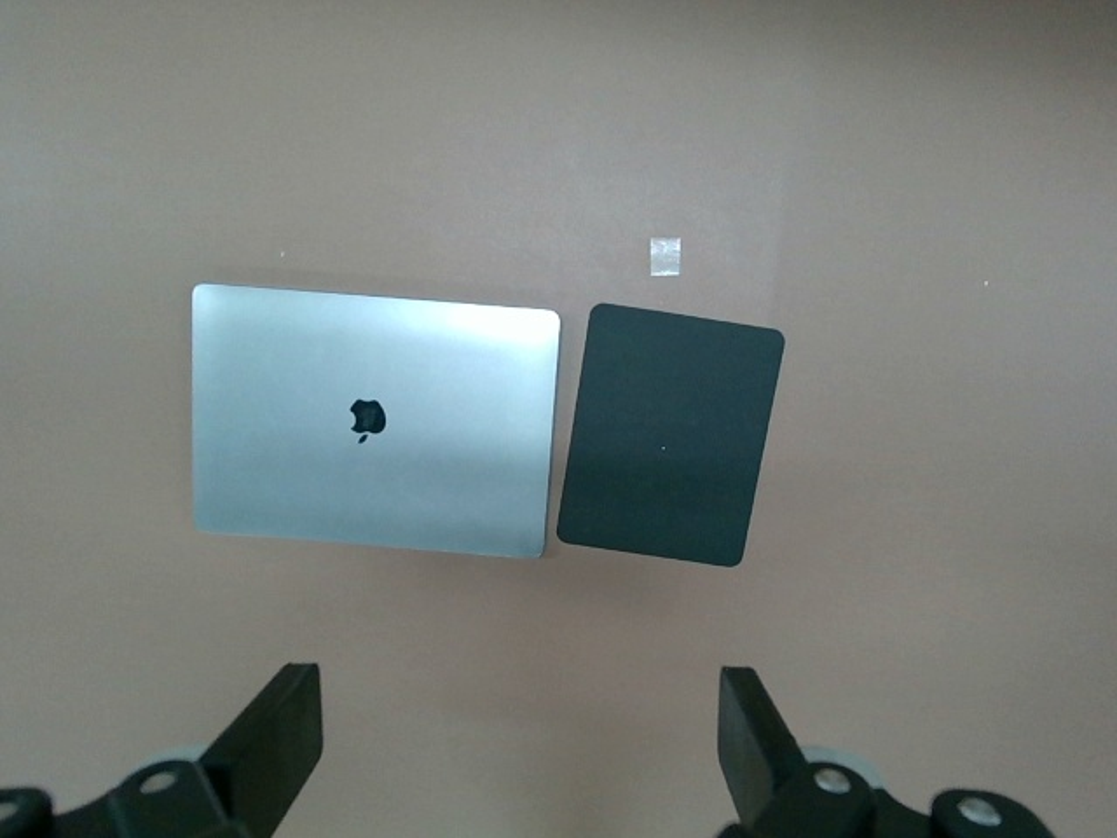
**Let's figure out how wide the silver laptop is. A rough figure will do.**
206 millimeters

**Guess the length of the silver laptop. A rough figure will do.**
299 millimeters

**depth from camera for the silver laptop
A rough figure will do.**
561 millimeters

